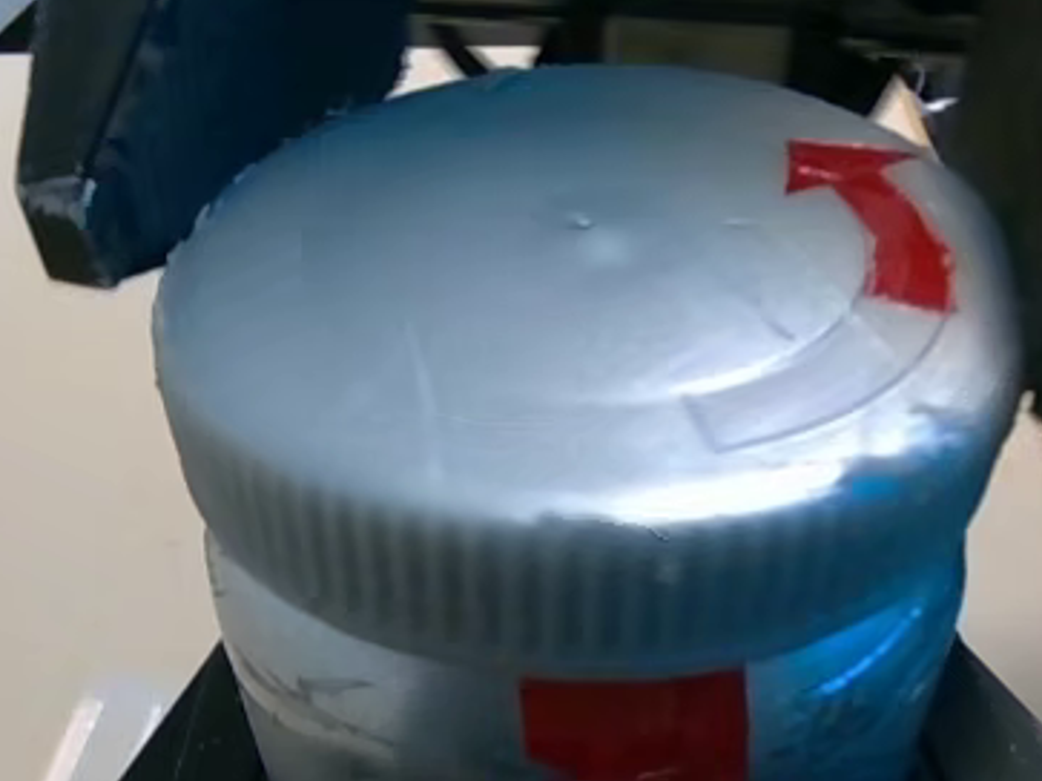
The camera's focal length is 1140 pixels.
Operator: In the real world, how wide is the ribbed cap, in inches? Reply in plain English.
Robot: My estimate is 2.0 inches.
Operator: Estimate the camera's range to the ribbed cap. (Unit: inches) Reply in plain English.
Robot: Close to 2.5 inches.
